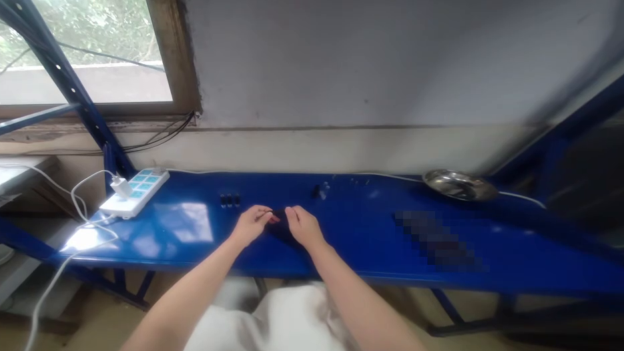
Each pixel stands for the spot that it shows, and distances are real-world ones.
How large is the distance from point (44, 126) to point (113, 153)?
0.264 metres

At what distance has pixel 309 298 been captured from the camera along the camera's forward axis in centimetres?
35.1

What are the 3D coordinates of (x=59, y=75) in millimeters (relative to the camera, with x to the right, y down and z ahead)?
(-552, -312, 330)

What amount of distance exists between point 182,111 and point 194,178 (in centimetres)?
25.7

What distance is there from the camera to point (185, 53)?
41.8 centimetres

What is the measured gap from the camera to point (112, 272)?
1.553 feet

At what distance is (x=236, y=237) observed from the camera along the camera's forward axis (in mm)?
356

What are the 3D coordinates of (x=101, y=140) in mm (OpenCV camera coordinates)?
(-586, -144, 449)

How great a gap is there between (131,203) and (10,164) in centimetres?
48.7

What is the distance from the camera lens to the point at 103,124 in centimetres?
43.7

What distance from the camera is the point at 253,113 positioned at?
0.564m

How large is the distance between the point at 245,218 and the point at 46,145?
0.740 metres

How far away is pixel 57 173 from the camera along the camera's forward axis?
490mm

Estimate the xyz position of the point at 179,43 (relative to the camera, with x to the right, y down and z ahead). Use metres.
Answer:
(-0.273, -0.376, 0.404)

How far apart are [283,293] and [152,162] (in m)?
0.612

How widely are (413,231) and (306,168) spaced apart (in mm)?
323

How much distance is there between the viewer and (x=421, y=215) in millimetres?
593

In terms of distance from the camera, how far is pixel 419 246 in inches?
22.48
